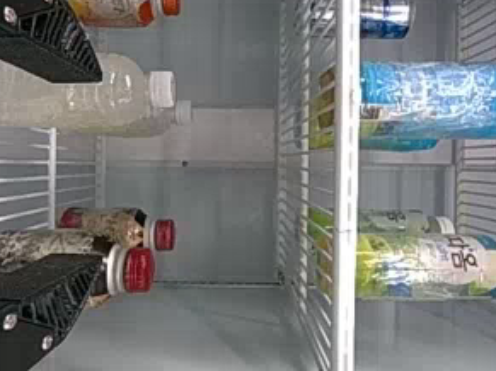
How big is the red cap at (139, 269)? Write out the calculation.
Real span ≈ 3.5 cm
Opposite edges: (139, 249), (139, 291)
Span in the image = 291 − 249 = 42 px
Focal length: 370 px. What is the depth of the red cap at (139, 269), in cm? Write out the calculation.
Depth = focal length × real span / span in the image = 370 × 3.5 / 42 = 30.8 cm
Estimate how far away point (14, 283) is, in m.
0.13
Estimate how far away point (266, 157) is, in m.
0.59
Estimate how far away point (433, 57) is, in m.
0.59
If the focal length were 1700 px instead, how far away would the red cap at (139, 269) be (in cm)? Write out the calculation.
Depth = focal length × real span / span in the image = 1700 × 3.5 / 42 = 141.7 cm
